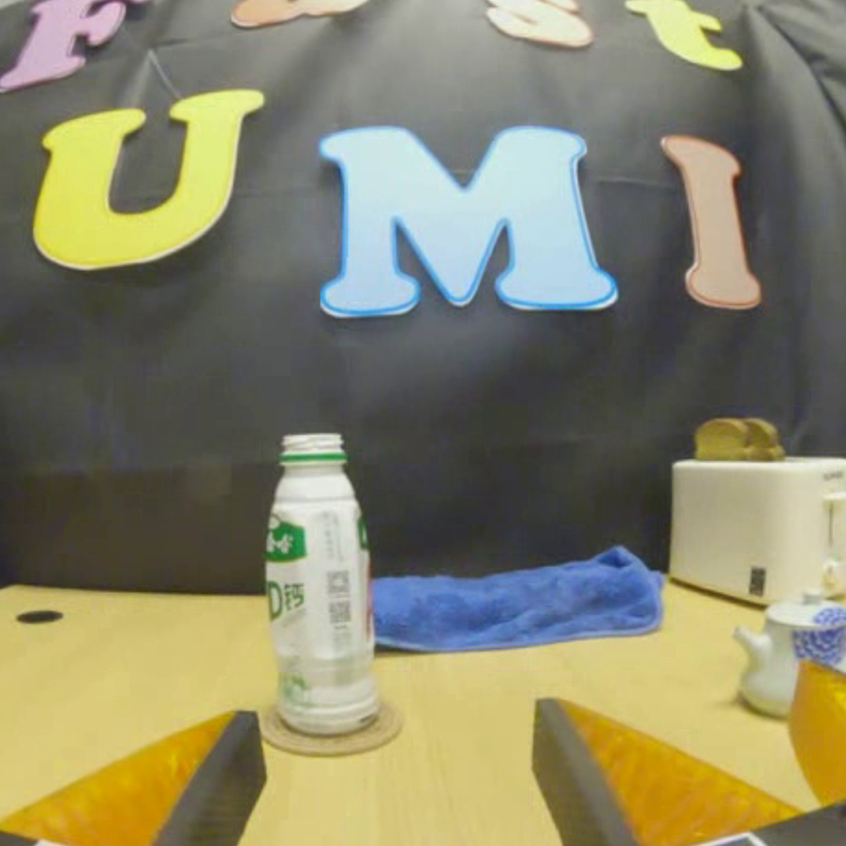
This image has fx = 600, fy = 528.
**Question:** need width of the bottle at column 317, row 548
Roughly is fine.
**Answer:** 6 cm

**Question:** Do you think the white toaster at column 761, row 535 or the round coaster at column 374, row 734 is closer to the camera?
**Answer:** the round coaster

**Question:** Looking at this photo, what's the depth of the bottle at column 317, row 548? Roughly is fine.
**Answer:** 35 cm

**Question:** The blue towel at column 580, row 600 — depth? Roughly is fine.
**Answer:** 58 cm

